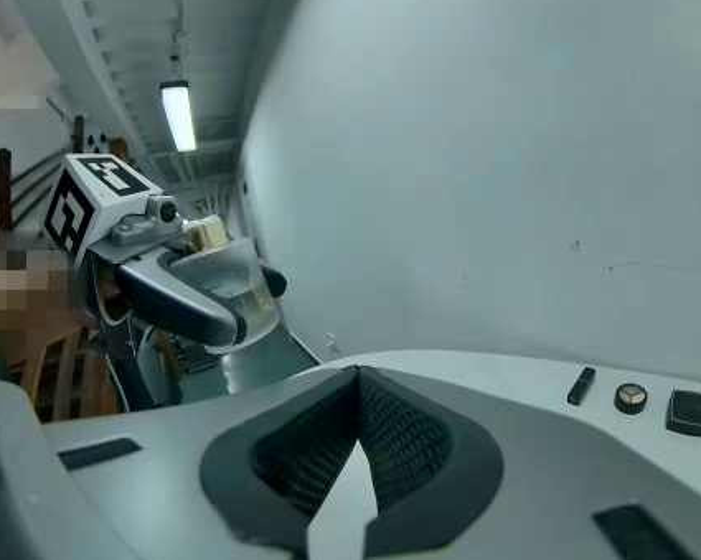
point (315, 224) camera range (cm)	120.5
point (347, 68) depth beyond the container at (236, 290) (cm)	47.3
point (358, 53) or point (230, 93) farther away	point (230, 93)
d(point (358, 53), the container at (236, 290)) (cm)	80.3
